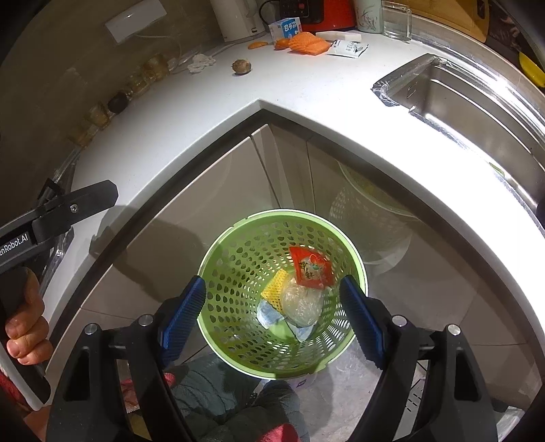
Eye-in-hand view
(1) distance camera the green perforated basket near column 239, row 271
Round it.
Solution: 42 centimetres
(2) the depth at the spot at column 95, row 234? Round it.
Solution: 22 centimetres
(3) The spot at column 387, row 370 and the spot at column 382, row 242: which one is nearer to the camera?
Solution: the spot at column 387, row 370
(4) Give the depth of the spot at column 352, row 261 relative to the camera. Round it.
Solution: 28 centimetres
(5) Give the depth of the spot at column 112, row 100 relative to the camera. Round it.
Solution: 44 centimetres
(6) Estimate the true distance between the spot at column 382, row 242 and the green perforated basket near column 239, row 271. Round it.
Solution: 28 centimetres
